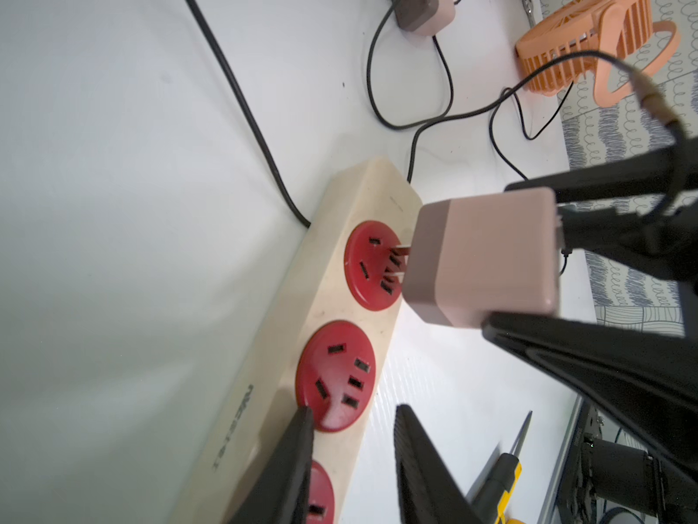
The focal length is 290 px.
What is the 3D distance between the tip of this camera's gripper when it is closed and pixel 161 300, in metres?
0.07

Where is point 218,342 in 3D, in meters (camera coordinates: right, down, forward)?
(-0.048, 0.027, 0.109)

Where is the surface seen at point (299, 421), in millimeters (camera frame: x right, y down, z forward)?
(-14, 43, 86)

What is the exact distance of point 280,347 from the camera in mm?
103

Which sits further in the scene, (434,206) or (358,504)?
(358,504)

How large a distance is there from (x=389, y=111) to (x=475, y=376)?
194mm

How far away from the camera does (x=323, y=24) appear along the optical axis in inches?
6.10

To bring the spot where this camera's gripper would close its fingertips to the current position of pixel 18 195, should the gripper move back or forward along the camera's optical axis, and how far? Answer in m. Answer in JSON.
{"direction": "back", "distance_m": 0.017}

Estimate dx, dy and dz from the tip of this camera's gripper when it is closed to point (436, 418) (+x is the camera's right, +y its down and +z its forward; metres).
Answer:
(0.055, 0.047, 0.095)

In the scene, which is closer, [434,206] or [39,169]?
[39,169]

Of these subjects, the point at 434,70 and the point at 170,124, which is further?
the point at 434,70

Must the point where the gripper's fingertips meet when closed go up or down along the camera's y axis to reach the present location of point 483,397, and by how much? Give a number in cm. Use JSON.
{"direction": "down", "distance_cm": 5.2}

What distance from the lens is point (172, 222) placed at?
10.2 cm

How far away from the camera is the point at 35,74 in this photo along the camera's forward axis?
8.3 cm

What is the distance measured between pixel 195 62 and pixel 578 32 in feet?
1.30

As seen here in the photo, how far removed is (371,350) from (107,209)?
98 millimetres

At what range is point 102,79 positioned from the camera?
92 mm

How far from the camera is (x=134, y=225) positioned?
9.5 centimetres

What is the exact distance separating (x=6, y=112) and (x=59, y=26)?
0.03 metres

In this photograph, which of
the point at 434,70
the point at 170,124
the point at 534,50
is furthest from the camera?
the point at 534,50

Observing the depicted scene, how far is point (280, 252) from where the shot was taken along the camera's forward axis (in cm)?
12.8

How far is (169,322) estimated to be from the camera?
0.326 ft

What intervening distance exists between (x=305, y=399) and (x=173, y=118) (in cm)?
10.1

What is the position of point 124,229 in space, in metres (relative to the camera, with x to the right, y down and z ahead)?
(-0.070, -0.010, 0.093)

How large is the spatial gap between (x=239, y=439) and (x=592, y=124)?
0.68m

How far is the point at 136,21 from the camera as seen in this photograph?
0.325 feet

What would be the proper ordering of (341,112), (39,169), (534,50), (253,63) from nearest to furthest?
(39,169) → (253,63) → (341,112) → (534,50)
